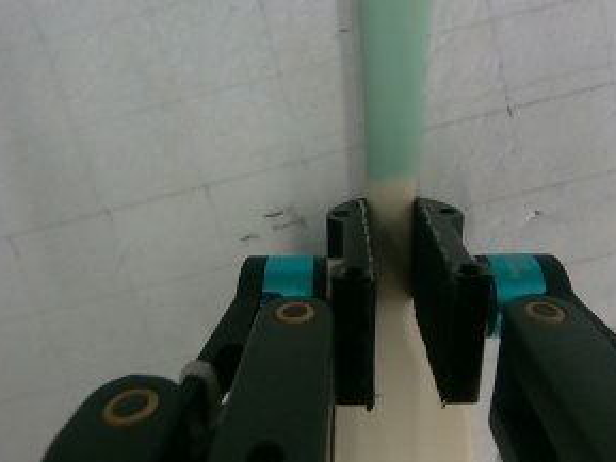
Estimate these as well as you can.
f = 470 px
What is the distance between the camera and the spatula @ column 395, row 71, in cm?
That's 9.9 centimetres.

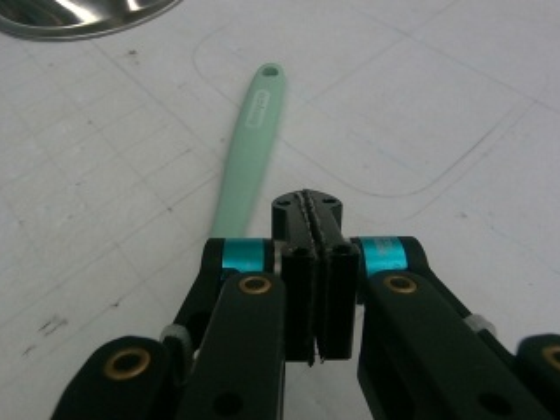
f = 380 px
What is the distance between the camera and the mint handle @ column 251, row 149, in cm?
That's 16.0 centimetres.

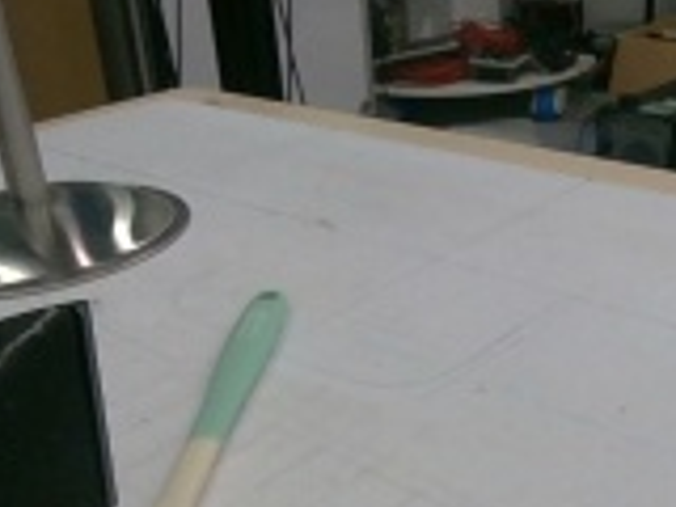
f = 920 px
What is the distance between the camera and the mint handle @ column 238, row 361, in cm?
That's 33.3 centimetres.

